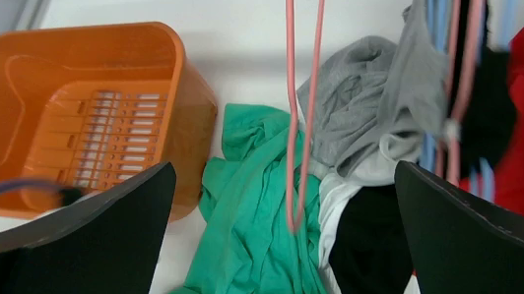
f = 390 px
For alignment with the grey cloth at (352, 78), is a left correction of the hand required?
no
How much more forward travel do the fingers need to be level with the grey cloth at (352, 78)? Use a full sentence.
In the pointing direction, the distance still to close between the jaws and the grey cloth at (352, 78) is 13.0 in.
